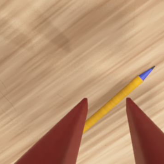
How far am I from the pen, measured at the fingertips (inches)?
Around 1.7 inches to the pen.

